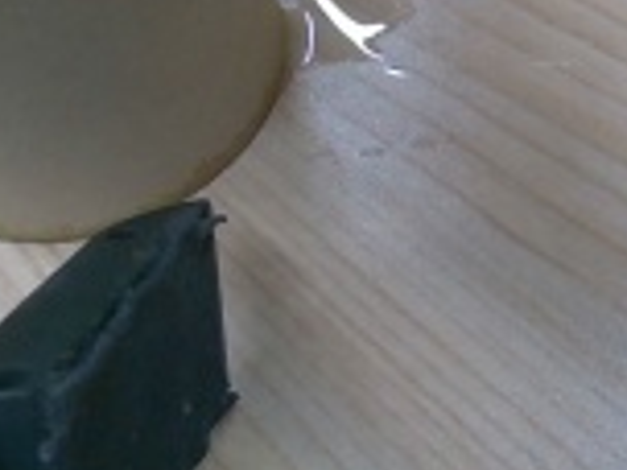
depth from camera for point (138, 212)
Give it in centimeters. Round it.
Roughly 12 cm.
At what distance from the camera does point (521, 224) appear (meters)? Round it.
That's 0.11 m.
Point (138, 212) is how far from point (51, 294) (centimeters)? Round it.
Close to 4 cm.
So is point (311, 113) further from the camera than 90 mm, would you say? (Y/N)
Y
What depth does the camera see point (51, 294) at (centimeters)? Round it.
I'd estimate 8 cm.
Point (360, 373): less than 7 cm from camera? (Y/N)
N
